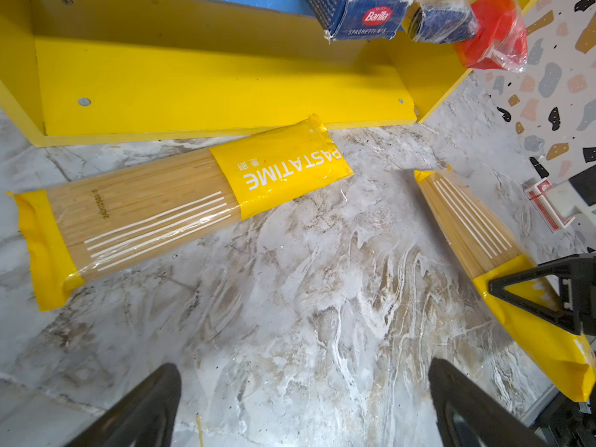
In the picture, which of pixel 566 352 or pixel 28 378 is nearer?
pixel 28 378

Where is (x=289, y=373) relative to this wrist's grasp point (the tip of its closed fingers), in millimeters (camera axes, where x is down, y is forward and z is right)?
(74, 134, -10)

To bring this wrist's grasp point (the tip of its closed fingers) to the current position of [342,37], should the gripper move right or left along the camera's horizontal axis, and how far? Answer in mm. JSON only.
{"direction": "right", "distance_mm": 30}

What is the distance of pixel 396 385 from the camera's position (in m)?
0.25

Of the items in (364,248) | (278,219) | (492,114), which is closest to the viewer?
(278,219)

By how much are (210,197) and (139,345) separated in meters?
0.13

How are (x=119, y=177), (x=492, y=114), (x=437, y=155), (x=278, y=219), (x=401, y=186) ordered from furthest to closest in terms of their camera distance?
(x=492, y=114)
(x=437, y=155)
(x=401, y=186)
(x=278, y=219)
(x=119, y=177)

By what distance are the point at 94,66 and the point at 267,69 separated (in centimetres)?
18.9

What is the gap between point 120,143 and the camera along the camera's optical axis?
26.0 centimetres

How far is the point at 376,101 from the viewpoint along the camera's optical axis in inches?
15.87

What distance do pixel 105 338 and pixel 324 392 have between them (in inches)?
7.41

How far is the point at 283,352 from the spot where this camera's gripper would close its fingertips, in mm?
151

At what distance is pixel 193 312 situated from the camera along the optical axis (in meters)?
0.22

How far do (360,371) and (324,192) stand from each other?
0.629 ft

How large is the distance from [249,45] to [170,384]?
38.6cm

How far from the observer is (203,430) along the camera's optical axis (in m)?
0.19

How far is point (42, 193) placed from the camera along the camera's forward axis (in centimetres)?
20.2

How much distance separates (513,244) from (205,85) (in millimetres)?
408

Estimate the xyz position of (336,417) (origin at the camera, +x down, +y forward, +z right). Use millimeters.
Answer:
(167, 222, 36)

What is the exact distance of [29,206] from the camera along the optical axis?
19.6 cm

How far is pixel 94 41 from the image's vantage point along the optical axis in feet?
0.92

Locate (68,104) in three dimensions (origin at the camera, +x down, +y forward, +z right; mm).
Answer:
(-103, 247, -213)

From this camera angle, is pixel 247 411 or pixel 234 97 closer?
pixel 247 411

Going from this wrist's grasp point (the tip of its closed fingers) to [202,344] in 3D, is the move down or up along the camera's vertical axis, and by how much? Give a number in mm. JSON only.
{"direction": "down", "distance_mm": 42}

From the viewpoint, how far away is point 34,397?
0.17 meters

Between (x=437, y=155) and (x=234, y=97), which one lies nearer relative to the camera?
(x=234, y=97)

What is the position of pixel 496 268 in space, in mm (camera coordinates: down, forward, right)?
(50, 289, 237)
